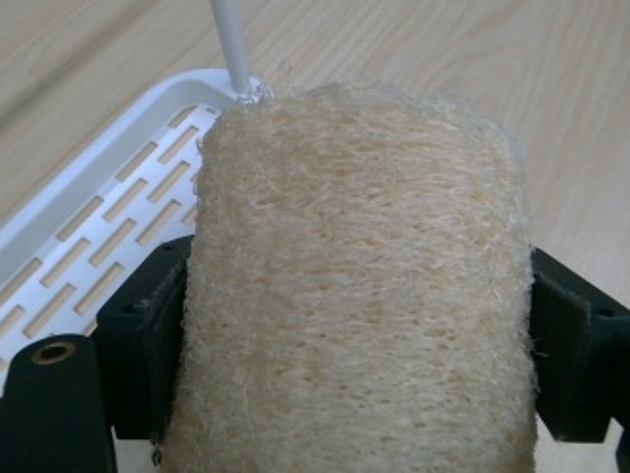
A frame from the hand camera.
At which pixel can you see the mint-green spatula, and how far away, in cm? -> not found
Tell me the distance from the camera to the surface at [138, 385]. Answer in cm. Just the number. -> 6.6
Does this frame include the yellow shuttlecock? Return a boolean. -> false
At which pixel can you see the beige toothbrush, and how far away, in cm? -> can't see any beige toothbrush
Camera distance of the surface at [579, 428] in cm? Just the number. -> 7.0
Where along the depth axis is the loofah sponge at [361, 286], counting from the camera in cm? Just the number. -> 5.8
